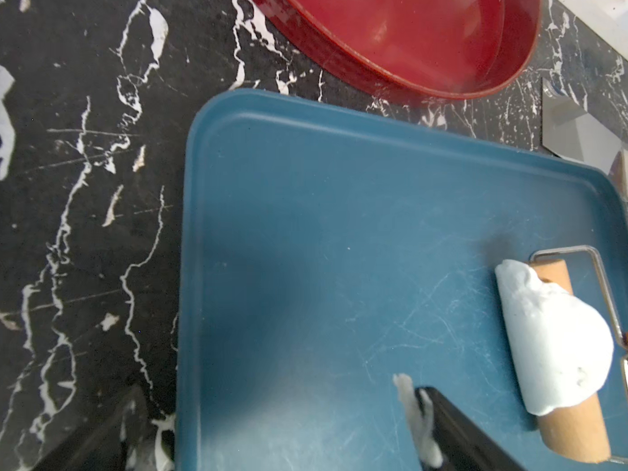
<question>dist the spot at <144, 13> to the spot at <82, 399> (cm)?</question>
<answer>Just about 16.8cm.</answer>
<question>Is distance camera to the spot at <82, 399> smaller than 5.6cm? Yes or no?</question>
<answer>no</answer>
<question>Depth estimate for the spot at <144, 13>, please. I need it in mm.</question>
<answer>Somewhere near 142mm.</answer>
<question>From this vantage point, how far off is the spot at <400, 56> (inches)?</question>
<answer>The depth is 8.6in.</answer>
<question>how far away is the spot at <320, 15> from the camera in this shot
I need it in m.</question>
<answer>Depth: 0.192m.</answer>
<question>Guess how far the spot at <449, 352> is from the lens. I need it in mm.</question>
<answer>Close to 192mm.</answer>
